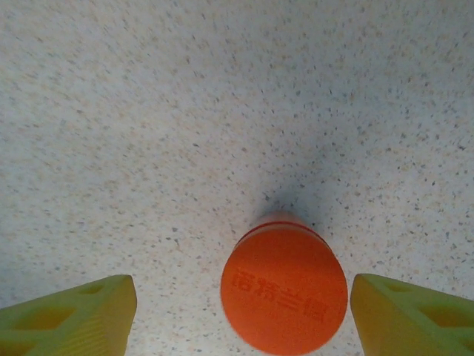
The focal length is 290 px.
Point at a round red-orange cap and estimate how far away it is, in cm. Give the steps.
Location: (284, 285)
Edge pixels: (231, 324), (336, 259)
Apparent span = √((336 − 231)² + (324 − 259)²) = 123 px
Actual span ≈ 4.9 cm
Depth = focal length × actual span ÷ apparent span = 290 × 4.9 ÷ 123 = 11.6 cm
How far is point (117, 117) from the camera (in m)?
0.248
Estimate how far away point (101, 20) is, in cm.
25.7
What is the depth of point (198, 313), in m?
0.227
